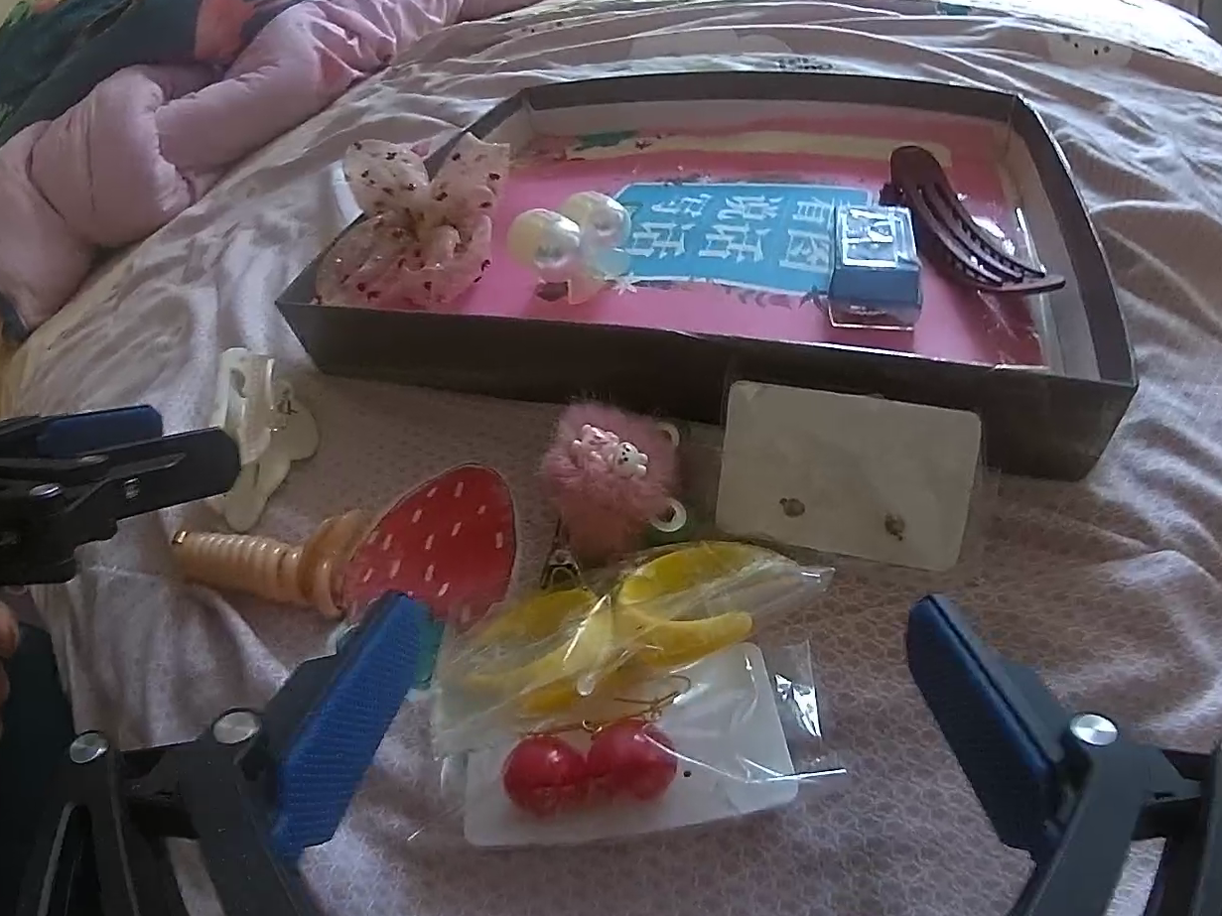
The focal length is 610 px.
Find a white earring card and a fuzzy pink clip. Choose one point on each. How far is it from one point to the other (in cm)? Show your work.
White earring card: pixel (845, 477), depth: about 14.3 cm
Fuzzy pink clip: pixel (607, 485), depth: about 14.1 cm
Difference across the image: about 5.7 cm
Depth difference = 14.3 - 14.1 = 0.2 cm
Straight-line distance = sqrt(difference across the image^2 + depth difference^2) = sqrt(5.7^2 + 0.2^2) = 5.7 cm
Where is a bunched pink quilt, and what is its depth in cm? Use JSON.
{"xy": [205, 110], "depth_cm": 53.4}
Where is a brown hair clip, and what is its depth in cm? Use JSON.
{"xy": [957, 235], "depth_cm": 21.2}
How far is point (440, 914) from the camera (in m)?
0.091
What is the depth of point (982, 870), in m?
0.087
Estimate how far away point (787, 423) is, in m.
0.147
